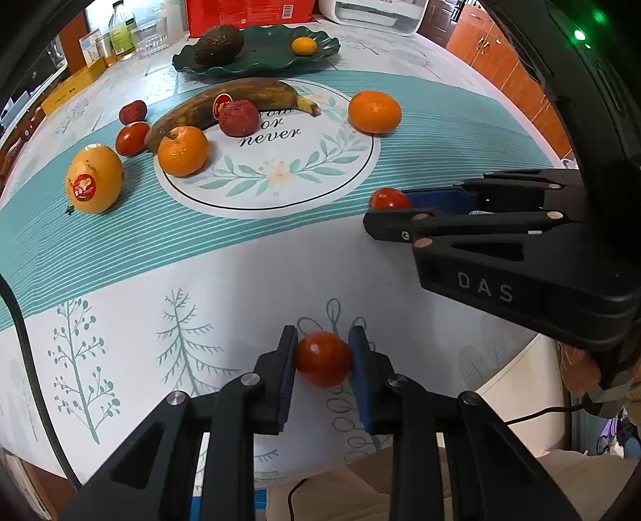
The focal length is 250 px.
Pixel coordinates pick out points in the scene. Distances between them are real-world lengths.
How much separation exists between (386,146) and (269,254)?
145 millimetres

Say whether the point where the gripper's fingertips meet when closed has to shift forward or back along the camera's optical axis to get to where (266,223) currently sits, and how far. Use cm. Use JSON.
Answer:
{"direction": "forward", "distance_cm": 2.3}

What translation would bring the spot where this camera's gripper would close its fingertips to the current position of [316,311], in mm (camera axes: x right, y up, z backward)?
(-1, 12, -7)

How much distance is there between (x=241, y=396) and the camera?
0.217 ft

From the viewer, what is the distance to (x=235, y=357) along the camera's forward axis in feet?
0.403

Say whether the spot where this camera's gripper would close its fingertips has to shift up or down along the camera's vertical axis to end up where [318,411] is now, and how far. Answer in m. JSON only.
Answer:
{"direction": "down", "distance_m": 0.041}

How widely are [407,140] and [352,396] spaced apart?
0.222 m

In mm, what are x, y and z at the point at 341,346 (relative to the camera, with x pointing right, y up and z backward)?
(10, -34, -108)

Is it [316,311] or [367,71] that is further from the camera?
[367,71]

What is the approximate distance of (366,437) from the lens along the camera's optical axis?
0.375ft

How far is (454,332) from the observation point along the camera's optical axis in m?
0.142

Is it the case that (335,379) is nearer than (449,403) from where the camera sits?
No

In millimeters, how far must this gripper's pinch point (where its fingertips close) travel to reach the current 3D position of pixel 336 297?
24

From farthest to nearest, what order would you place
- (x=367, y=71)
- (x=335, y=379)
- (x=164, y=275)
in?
(x=367, y=71)
(x=164, y=275)
(x=335, y=379)

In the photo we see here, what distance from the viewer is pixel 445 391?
128 mm

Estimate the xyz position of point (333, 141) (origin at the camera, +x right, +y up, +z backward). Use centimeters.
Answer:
(1.2, 11.0, -18.8)

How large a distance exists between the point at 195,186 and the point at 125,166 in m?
0.093

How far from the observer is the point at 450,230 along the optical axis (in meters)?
0.087

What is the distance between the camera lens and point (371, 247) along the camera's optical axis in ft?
0.511

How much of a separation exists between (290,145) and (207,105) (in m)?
0.084

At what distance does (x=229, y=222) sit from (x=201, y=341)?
0.077 meters

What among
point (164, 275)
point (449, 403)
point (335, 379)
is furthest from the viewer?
point (164, 275)

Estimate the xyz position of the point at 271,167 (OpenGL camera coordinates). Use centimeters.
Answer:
(-3.5, 7.7, -17.0)

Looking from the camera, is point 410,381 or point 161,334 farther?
point 161,334

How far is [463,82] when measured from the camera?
1.050ft

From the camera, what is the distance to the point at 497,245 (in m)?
0.062

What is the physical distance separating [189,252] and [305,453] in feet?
0.450
